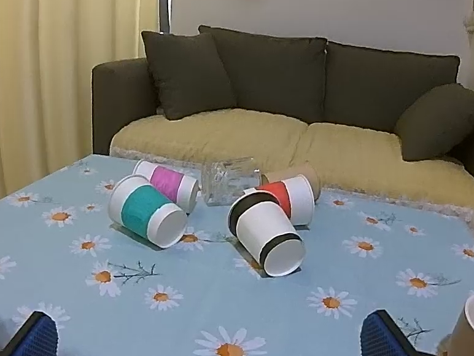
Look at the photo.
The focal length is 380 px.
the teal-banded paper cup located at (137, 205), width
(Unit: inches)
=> Roughly 2.4 in.
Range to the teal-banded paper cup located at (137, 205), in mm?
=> Depth: 468 mm.
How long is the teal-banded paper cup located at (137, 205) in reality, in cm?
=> 10.8 cm or so.
